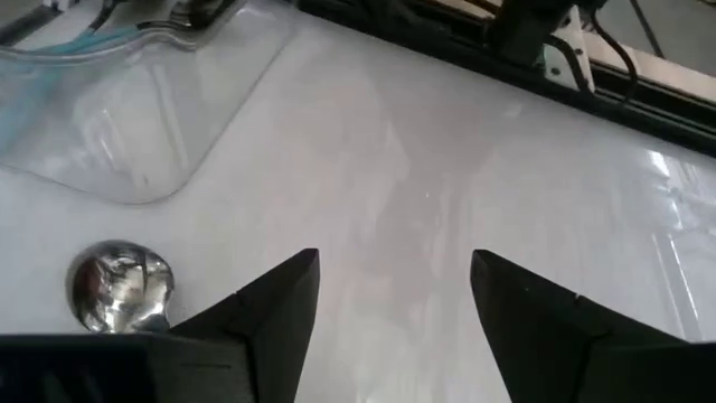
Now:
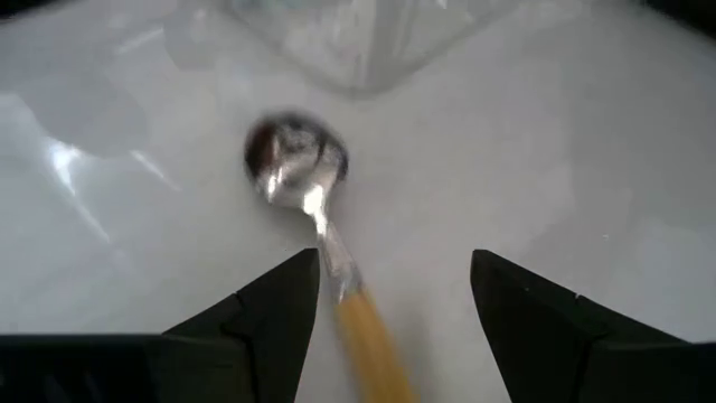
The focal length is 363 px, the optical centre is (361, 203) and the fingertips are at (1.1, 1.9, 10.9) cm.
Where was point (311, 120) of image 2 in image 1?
[124, 242]
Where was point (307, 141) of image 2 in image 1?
[129, 261]
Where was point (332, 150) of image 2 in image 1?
[155, 266]
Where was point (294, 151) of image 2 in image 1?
[121, 275]
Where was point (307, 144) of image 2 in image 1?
[130, 265]
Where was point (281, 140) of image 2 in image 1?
[104, 267]
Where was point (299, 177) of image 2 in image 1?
[134, 299]
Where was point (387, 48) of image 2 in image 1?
[174, 160]
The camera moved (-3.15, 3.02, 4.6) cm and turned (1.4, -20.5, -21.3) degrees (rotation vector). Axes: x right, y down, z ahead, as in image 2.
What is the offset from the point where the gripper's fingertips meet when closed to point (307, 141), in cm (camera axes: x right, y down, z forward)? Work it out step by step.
Match in image 1: (129, 261)
Lens distortion: small
Corrected for the turn = (129, 261) rotated by (-1.4, 20.5, 21.3) degrees = (275, 207)
Disparity in y = 207 - 141 = 66 px
Pixels from centre = 207 - 203 = 4 px
Depth = (focal length * move down - pixels from centre * move ahead) / disparity = (363 * 3.02 - 4 * 4.6) / 66 = (1096.26 - 18.4) / 66 = 1077.86 / 66 = 16.3 cm
Right of the camera = (x - centre x) * depth / focal length = (307 - 361) * 16.3 / 363 = -2.4 cm
Down from the camera = (y - centre y) * depth / focal length = (141 - 203) * 16.3 / 363 = -2.8 cm
From the fingertips = (right, down, depth) - fingertips = (-2.4, -2.8, 16.3) - (1.1, 1.9, 10.9) = (-3.5, -4.7, 5.4) cm
Is that point where the fingertips would close? no
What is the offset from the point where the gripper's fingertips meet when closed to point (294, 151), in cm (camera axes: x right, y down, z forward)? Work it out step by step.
Match in image 1: (121, 275)
Lens distortion: small
Corrected for the turn = (121, 275) rotated by (-1.4, 20.5, 21.3) degrees = (266, 216)
Disparity in y = 216 - 151 = 65 px
Pixels from centre = 216 - 203 = 13 px
Depth = (focal length * move down - pixels from centre * move ahead) / disparity = (363 * 3.02 - 13 * 4.6) / 65 = (1096.26 - 59.8) / 65 = 1036.46 / 65 = 15.9 cm
Right of the camera = (x - centre x) * depth / focal length = (294 - 361) * 15.9 / 363 = -2.9 cm
Down from the camera = (y - centre y) * depth / focal length = (151 - 203) * 15.9 / 363 = -2.3 cm
From the fingertips = (right, down, depth) - fingertips = (-2.9, -2.3, 15.9) - (1.1, 1.9, 10.9) = (-4.0, -4.2, 5.0) cm
Is that point where the fingertips would close? no
